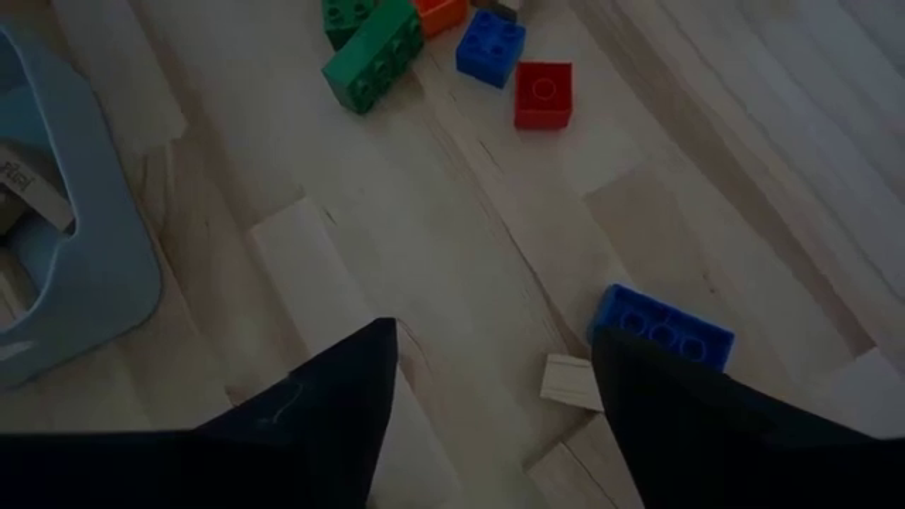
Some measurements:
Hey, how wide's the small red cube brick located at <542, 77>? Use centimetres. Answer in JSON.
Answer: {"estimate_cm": 3.1}
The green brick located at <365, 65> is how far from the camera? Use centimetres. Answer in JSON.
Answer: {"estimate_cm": 25.6}
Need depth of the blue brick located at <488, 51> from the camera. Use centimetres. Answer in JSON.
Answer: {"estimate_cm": 26.6}
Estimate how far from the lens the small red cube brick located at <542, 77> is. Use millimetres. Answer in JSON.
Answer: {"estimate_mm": 264}
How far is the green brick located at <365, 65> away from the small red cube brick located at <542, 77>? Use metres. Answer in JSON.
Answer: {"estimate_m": 0.101}
